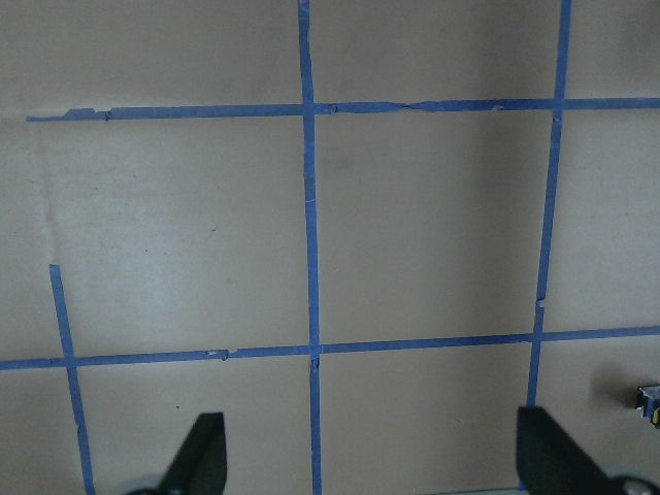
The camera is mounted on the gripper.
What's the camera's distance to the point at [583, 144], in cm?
46.9cm
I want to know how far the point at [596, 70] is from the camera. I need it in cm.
45.2cm
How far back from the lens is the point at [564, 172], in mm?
475mm
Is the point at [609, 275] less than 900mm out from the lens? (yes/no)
yes
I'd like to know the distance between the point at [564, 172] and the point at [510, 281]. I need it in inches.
4.7in
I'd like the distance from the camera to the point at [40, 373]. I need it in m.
0.486m
